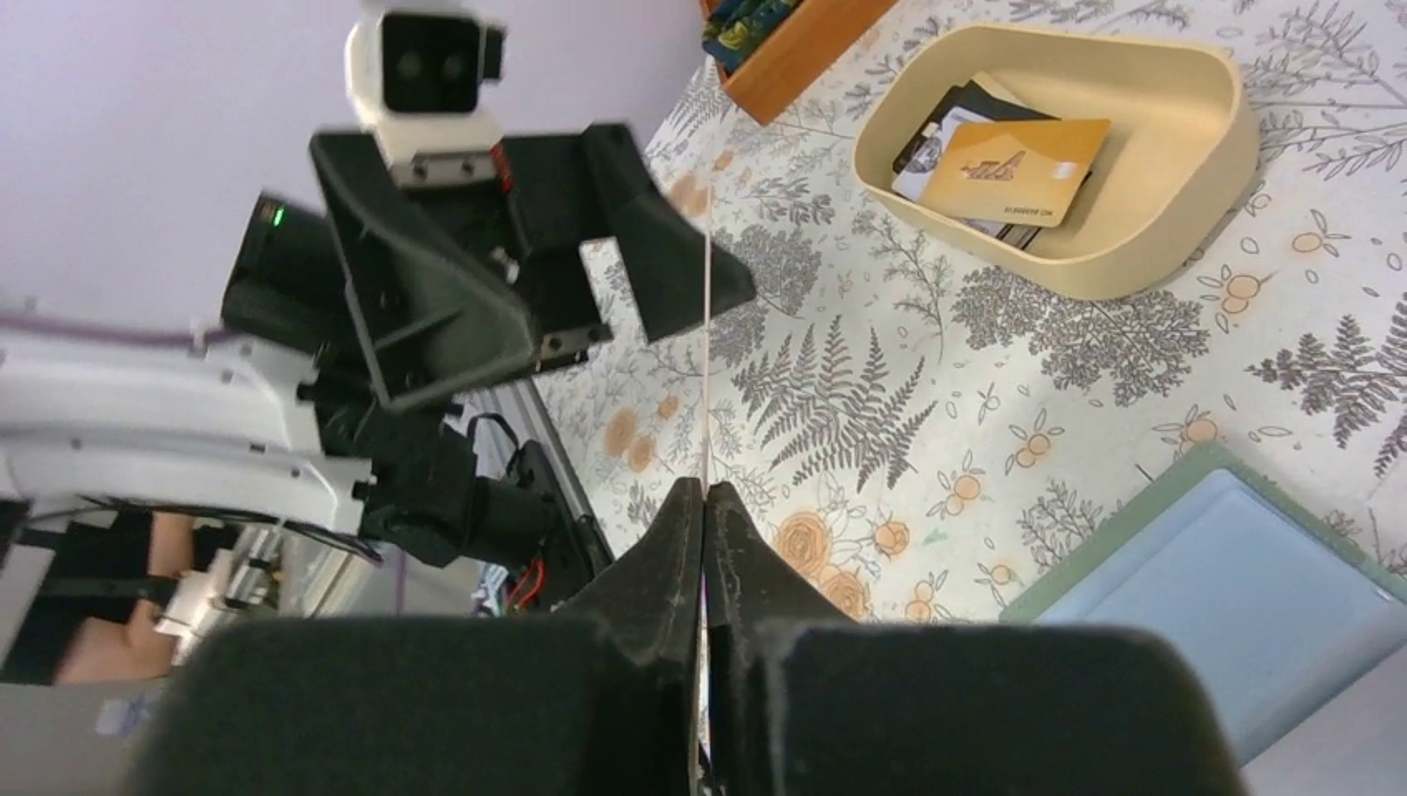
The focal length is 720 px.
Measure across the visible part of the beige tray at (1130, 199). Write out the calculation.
Physical size: about 19.2 cm
Edges: (856, 141), (1249, 184)
Apparent size = sqrt((1249 - 856)^2 + (184 - 141)^2) = 395 px
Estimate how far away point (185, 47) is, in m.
0.573
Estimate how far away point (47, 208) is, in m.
0.587
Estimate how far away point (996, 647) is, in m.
0.033
